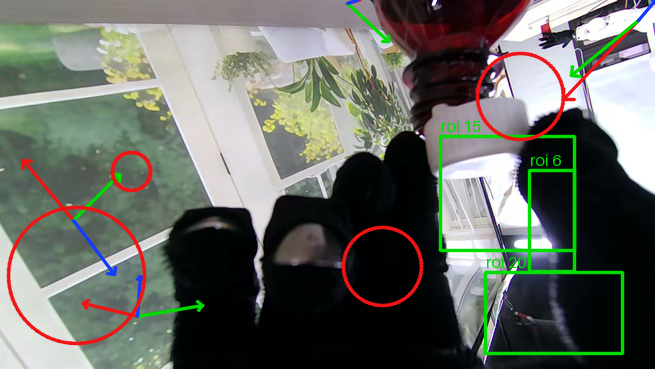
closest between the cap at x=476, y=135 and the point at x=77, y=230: the cap at x=476, y=135
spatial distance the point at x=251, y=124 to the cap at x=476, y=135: 48.0 cm
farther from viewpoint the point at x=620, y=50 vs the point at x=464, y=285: the point at x=620, y=50
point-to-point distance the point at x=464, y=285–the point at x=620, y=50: 290.5 cm
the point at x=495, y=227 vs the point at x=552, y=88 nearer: the point at x=495, y=227
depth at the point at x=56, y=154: 32.6 cm
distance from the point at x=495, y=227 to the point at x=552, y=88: 231.9 cm
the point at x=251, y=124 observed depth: 51.1 cm
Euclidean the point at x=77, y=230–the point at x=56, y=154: 9.4 cm
